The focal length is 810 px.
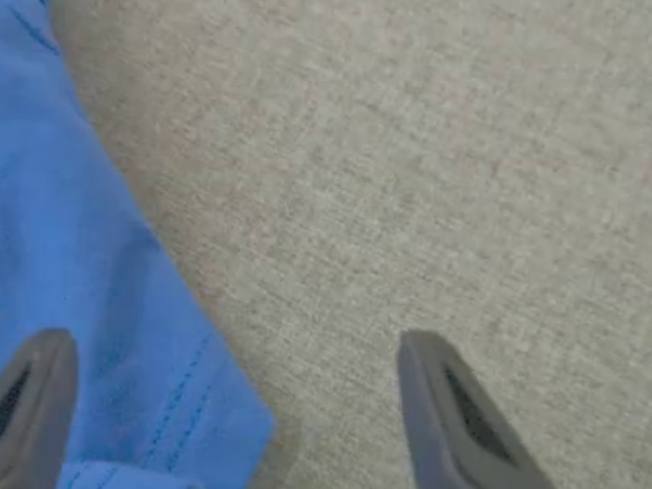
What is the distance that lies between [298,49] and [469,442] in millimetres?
130

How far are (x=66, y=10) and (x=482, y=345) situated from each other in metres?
0.13

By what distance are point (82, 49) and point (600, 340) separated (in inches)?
5.35

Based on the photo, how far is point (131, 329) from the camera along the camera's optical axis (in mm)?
141

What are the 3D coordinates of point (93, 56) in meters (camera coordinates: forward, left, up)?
(0.194, 0.057, 0.046)

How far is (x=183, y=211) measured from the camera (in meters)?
0.18

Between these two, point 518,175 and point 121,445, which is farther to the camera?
point 518,175

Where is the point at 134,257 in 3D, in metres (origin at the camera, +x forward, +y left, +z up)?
(0.144, 0.035, -0.002)

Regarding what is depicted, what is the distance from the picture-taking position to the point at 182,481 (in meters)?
0.12

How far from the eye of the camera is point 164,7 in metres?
0.20

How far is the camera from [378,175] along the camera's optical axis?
0.18m

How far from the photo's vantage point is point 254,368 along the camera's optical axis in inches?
6.44

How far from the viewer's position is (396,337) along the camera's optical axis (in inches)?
6.62

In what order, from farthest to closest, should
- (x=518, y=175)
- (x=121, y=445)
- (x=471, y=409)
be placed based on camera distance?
(x=518, y=175) > (x=121, y=445) > (x=471, y=409)

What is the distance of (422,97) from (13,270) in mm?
103

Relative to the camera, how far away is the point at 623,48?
20.5 centimetres

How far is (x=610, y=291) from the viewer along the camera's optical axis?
175 millimetres

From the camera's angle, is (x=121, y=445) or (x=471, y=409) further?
(x=121, y=445)

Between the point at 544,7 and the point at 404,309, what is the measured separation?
0.09 meters

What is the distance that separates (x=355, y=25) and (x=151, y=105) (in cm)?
5.5

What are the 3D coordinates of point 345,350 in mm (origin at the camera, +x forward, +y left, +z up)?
(166, -4, -22)

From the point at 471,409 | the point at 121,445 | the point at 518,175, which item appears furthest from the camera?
the point at 518,175
